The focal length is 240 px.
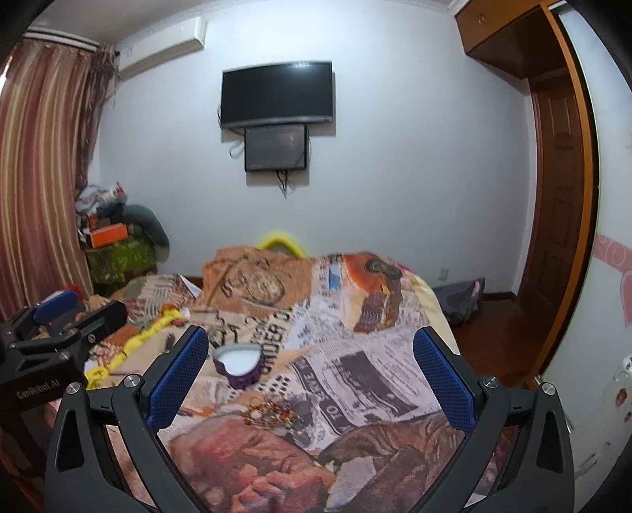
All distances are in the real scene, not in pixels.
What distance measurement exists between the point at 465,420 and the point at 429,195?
1691mm

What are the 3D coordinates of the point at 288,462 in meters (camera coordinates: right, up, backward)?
(-0.021, -0.209, -0.188)

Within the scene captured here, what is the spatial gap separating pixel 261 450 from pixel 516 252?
7.597 ft

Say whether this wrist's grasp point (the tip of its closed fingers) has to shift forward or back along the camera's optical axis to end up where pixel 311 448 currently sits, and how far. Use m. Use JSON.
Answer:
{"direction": "forward", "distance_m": 0.085}

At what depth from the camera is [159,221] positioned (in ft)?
5.074

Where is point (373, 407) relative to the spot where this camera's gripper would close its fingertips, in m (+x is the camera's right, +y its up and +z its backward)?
(0.093, -0.174, -0.166)

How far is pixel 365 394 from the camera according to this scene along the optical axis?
1.083 ft

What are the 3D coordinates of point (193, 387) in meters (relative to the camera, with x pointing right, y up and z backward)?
(-0.205, -0.226, -0.357)

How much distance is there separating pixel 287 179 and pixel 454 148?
1196 mm

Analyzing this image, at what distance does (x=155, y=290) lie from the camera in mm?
1051

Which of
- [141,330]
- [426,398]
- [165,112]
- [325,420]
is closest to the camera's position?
[325,420]

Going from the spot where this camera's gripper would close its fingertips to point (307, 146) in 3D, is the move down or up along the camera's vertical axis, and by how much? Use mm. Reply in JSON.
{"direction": "up", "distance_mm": 746}

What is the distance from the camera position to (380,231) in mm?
1586

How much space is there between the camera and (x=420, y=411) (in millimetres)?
275

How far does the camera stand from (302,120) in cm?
132.0

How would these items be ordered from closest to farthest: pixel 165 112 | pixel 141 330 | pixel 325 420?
pixel 325 420 → pixel 141 330 → pixel 165 112

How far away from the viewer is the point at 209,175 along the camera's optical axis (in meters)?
1.520

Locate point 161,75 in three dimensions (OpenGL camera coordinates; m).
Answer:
(-1.165, 1.471, -1.247)

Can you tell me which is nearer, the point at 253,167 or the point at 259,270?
the point at 259,270

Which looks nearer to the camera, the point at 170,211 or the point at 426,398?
the point at 426,398

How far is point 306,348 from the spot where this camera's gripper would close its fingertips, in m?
0.362

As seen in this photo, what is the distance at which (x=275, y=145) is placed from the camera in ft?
4.510

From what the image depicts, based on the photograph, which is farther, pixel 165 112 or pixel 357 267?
pixel 165 112

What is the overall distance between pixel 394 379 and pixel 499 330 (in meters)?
1.645

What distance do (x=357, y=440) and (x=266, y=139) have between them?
5.001 ft

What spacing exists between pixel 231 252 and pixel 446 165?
4.858 feet

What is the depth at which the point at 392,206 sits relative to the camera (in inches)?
60.03
